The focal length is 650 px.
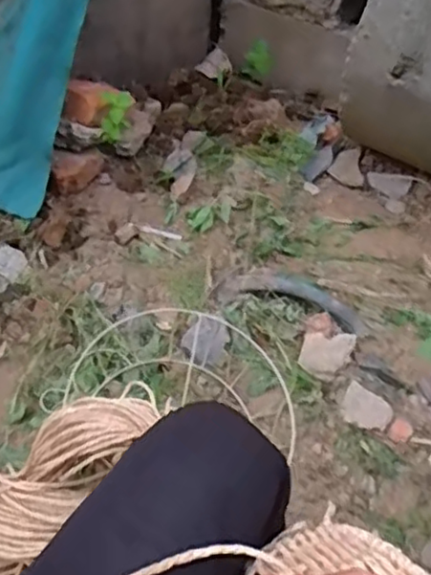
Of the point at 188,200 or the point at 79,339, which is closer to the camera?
the point at 79,339

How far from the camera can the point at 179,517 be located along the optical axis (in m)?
0.426

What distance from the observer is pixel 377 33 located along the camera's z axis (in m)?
1.027

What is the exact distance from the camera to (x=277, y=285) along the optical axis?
1.070m

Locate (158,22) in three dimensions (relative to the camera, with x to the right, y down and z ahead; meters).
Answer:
(-0.123, -0.573, 1.354)

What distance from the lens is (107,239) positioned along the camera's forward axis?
1205 millimetres

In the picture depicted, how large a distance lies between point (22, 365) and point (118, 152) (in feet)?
1.679

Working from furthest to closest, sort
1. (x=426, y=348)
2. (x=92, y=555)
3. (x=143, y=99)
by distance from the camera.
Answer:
(x=143, y=99) → (x=426, y=348) → (x=92, y=555)

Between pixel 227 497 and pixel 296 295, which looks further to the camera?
pixel 296 295

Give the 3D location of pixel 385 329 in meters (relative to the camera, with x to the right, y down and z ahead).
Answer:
(0.273, 0.064, 1.111)

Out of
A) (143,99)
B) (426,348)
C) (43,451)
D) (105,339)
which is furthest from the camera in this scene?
(143,99)

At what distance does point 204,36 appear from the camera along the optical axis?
4.922ft

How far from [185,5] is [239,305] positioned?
2.404 feet

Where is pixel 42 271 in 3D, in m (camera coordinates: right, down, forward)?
(-0.296, -0.028, 1.101)

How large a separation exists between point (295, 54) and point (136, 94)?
1.256ft

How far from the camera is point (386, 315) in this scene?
3.699ft

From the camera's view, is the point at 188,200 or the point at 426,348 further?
the point at 188,200

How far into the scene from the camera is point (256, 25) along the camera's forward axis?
1.457m

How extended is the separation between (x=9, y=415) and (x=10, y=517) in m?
0.207

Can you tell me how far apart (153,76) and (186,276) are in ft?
1.808

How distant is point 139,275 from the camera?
111.2cm

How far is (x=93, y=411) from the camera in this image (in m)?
0.698

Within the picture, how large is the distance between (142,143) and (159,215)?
0.675ft
